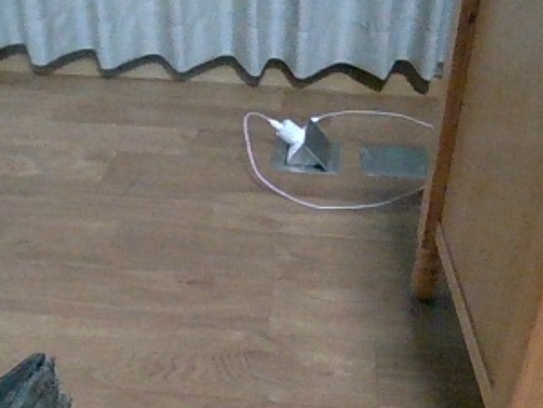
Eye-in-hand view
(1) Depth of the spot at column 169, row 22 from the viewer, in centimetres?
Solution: 154.0 centimetres
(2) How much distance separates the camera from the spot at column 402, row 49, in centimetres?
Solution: 156.3 centimetres
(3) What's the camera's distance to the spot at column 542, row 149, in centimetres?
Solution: 49.8 centimetres
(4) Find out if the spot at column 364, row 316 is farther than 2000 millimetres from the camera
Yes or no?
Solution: No
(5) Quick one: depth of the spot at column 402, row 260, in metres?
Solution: 1.048 metres
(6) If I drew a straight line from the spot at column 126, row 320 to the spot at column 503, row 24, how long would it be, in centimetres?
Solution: 57.9 centimetres
